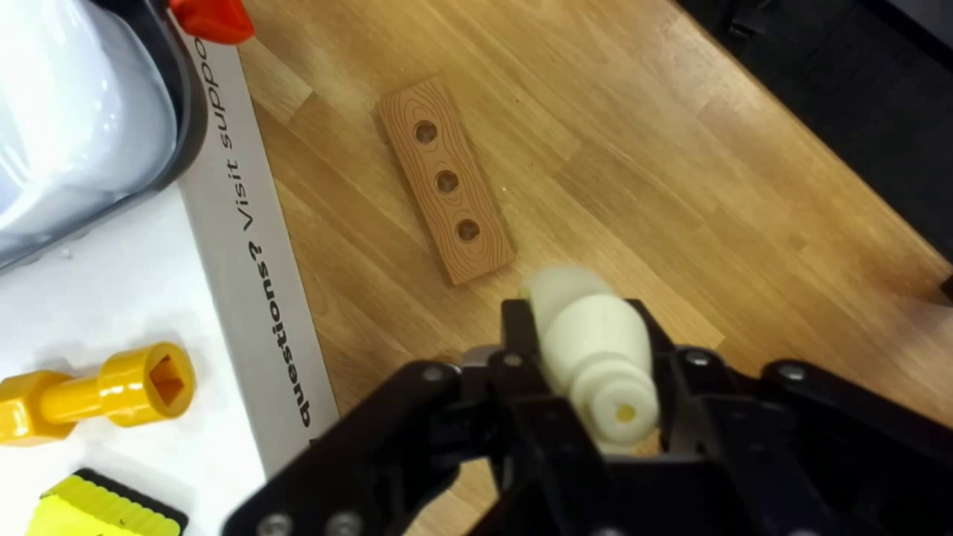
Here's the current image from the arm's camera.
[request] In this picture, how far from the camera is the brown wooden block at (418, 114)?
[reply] 31.0cm
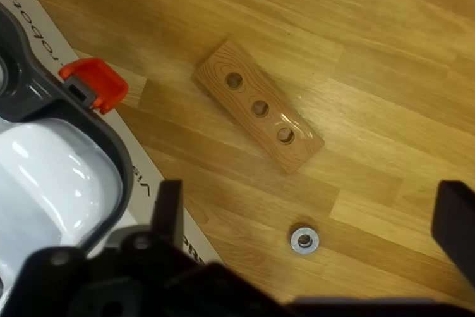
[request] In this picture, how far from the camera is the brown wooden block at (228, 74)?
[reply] 37.0cm
